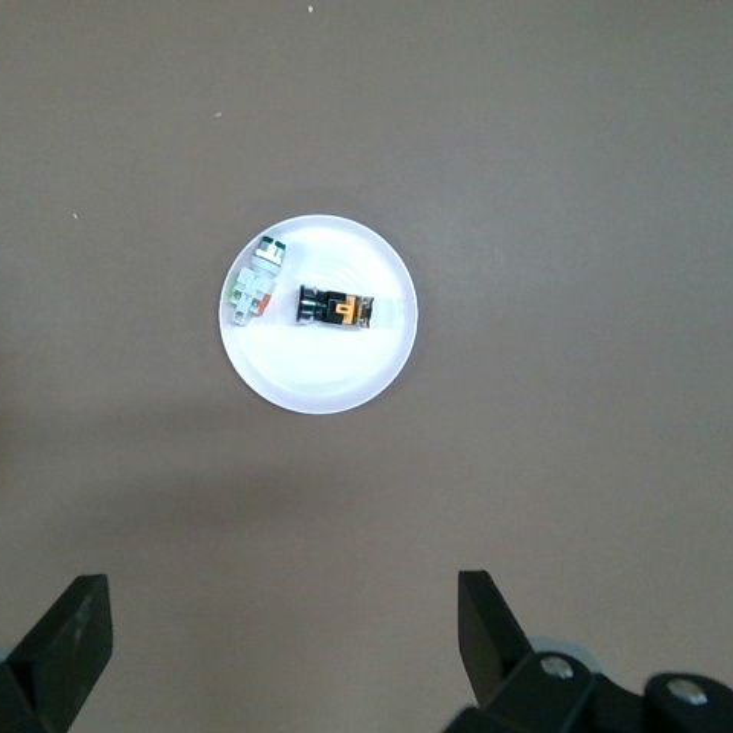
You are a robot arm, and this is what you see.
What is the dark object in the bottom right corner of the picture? It is a black gripper finger with round metal screws.
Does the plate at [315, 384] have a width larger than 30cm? no
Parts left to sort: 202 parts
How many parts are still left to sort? 202 parts
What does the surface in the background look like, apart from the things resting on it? It is a mostly plain brownish-grey with a few tiny white specks.
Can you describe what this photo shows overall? A white round plate sits on a plain brownish-grey surface, holding two small switch-like electrical parts. One part is pale with green and orange-red bits, and the other is black and orange. Dark gripper fingers show at the bottom corners of the view.
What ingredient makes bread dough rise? Yeast
